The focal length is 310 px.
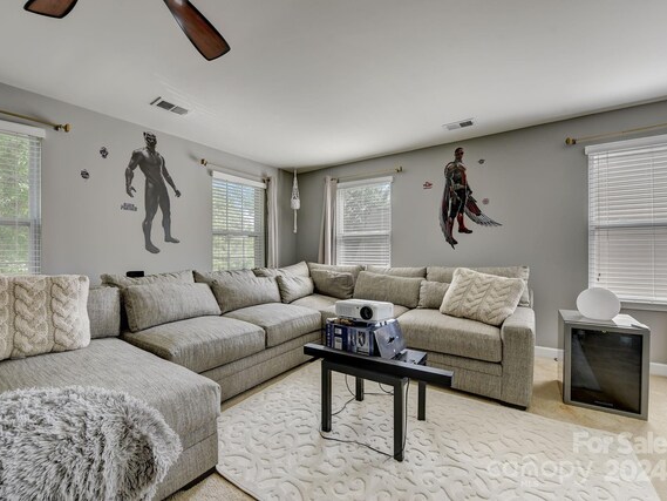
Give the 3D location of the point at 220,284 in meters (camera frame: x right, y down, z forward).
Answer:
(-1.07, 0.32, 2.92)

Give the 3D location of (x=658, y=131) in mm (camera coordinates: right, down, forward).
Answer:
(2769, -1013, 2823)

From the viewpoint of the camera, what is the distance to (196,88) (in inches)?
92.6

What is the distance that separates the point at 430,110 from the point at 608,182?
5.84ft

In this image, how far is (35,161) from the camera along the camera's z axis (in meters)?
2.35

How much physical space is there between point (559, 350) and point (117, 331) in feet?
12.2

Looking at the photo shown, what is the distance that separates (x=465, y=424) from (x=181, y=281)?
2419 mm

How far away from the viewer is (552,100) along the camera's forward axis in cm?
272

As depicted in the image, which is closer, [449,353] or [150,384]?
[150,384]

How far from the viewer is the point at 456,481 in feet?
4.94

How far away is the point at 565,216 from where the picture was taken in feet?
10.3

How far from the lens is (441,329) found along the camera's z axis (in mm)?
2490

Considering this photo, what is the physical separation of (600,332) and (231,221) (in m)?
3.72

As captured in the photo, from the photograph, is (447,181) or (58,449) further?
(447,181)

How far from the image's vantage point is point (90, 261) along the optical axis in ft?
8.69

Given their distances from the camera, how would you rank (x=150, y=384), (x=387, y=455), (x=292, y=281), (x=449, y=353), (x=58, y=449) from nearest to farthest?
(x=58, y=449)
(x=150, y=384)
(x=387, y=455)
(x=449, y=353)
(x=292, y=281)

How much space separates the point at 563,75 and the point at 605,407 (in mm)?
2330

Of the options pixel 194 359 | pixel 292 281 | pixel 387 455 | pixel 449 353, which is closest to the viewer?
pixel 387 455

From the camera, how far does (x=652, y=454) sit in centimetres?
177

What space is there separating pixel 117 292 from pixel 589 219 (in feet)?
13.5

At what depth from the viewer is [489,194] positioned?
3.51 meters

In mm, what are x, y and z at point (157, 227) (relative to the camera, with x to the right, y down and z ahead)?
(-1833, -242, 3165)
